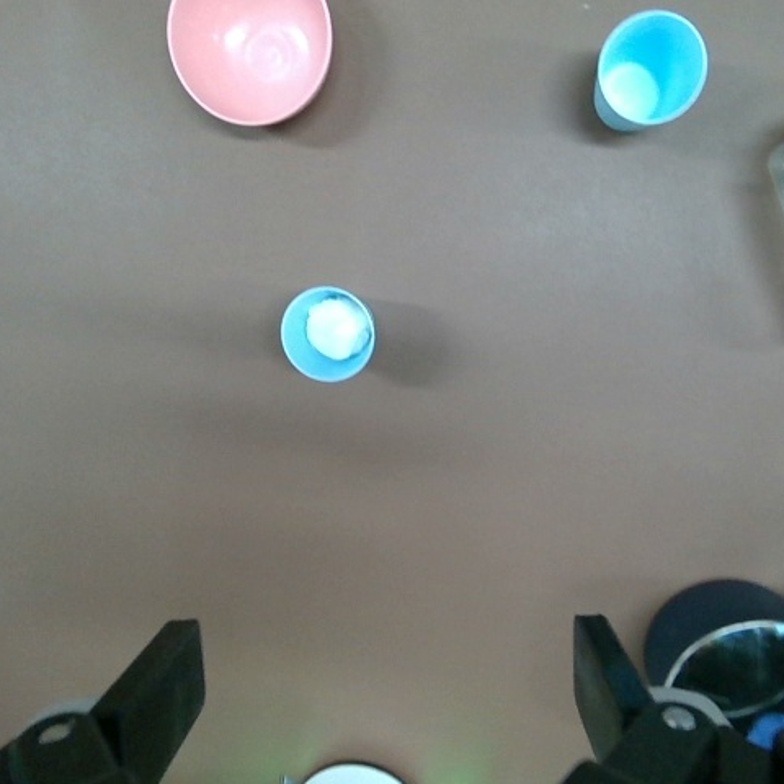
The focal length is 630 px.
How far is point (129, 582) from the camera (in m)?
0.67
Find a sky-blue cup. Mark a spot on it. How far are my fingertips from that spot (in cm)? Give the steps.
Where the fingertips would meet: at (390, 624), depth ≈ 16.4 cm
Sky-blue cup: at (650, 67), depth ≈ 51.4 cm
Ahead = object depth - fingertip depth = 51.4 - 16.4 = 35.0 cm
Right of the fingertips ≈ 19.0 cm
Down from the fingertips ≈ -32.8 cm
Straight-line distance = √(ahead² + right² + down²) = √(35.0² + 19.0² + (-32.8)²) = 51.6 cm
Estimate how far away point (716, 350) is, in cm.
56.5
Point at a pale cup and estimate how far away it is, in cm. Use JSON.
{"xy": [327, 334], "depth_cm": 57.3}
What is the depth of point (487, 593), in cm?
63.5
